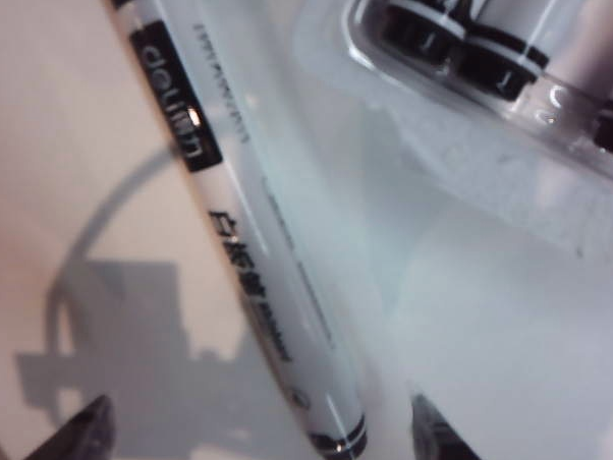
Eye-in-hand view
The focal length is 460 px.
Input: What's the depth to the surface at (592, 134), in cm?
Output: 9.0 centimeters.
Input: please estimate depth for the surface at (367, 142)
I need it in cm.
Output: 10.3 centimeters.
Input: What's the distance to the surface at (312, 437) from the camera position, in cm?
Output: 11.4 centimeters.
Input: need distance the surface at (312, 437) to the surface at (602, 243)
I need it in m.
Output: 0.078 meters.
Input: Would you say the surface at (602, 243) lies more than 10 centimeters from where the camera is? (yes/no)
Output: No.
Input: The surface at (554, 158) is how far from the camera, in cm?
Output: 7.1 centimeters.
